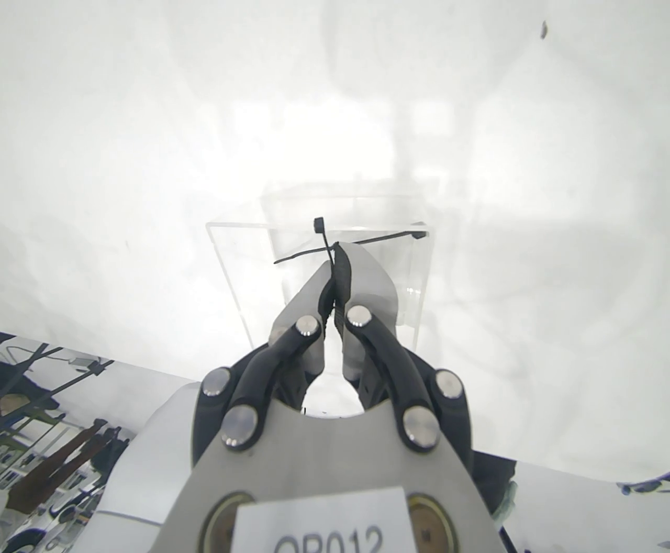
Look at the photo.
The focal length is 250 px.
The estimated depth of the point at (201, 207) from the camera is 14.5 cm.
Along the camera's viewing axis, the point at (312, 234) is 13.9 cm out.
The distance from the point at (459, 246) to the point at (312, 234) is 8.1 cm.
Relative to the camera, the point at (296, 142) sits at a depth of 11.4 cm.
The z-distance from the camera to the point at (304, 290) is 10.5 cm.
